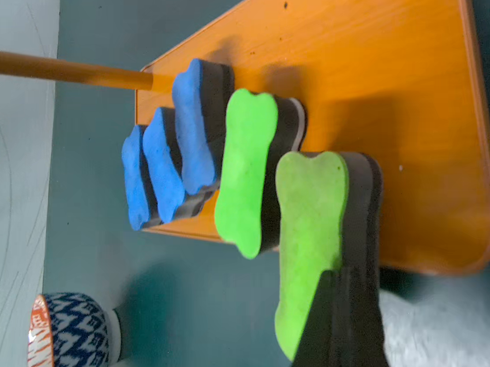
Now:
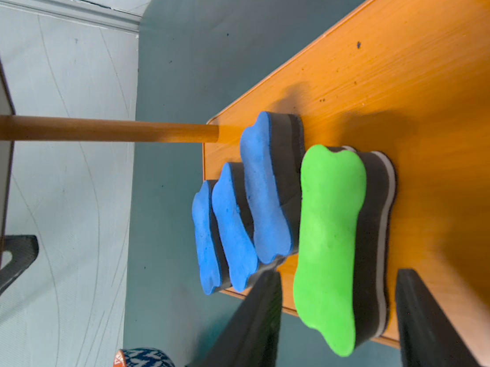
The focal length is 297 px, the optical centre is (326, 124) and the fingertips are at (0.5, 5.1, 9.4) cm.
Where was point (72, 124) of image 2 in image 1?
out of view
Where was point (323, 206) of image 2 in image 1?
[243, 140]
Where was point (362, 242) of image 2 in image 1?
[270, 166]
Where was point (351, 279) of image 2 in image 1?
[261, 198]
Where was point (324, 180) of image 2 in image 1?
[245, 119]
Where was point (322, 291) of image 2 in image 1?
[238, 210]
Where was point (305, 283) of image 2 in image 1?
[224, 206]
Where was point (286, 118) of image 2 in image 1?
[219, 67]
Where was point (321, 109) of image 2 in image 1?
[250, 61]
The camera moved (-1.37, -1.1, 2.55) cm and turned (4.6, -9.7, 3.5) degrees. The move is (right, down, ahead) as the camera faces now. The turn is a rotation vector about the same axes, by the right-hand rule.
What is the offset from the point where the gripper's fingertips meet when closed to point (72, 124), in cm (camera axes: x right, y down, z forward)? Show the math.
Match in image 1: out of view, so can't triangulate
Depth ~ 19.4 cm
Right of the camera = (x - centre x) * depth / focal length = (72 - 326) * 19.4 / 297 = -16.6 cm
Down from the camera = (y - centre y) * depth / focal length = (124 - 124) * 19.4 / 297 = 0.0 cm
Offset = (right, down, depth) - fingertips = (-16.6, 0.0, 19.4) - (0.5, 5.1, 9.4) = (-17.1, -5.1, 10.0) cm
Between the fingers? no
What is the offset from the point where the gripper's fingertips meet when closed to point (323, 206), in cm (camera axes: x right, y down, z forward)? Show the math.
Match in image 1: (243, 140)
Lens distortion: small, but non-square pixels can throw off triangulation
Depth ~ 12.1 cm
Right of the camera ~ -0.1 cm
Down from the camera ~ 3.1 cm
Offset = (right, down, depth) - fingertips = (-0.1, 3.1, 12.1) - (0.5, 5.1, 9.4) = (-0.6, -2.0, 2.7) cm
Between the fingers? no
